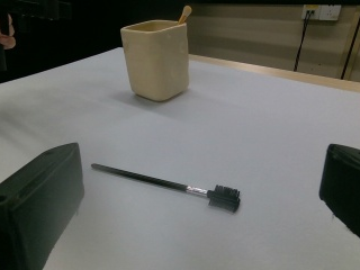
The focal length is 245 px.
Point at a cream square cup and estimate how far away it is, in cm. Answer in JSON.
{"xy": [155, 59], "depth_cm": 35.0}
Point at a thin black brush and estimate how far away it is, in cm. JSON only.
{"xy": [169, 184], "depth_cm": 23.9}
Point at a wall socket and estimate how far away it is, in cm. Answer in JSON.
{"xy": [326, 12], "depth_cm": 118.5}
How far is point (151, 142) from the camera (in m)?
0.304
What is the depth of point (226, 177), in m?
0.245
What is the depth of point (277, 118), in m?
0.329
